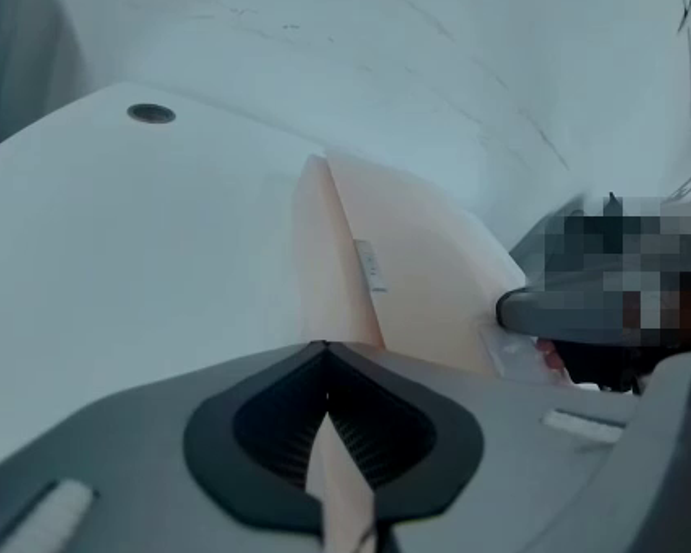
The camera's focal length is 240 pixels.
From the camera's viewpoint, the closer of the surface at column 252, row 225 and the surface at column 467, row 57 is the surface at column 252, row 225.
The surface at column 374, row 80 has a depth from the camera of 362 mm.
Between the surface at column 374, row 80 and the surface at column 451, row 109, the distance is 191 mm.
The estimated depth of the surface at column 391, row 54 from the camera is 327 mm.
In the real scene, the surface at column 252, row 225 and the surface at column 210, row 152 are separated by 132 mm, point to point.
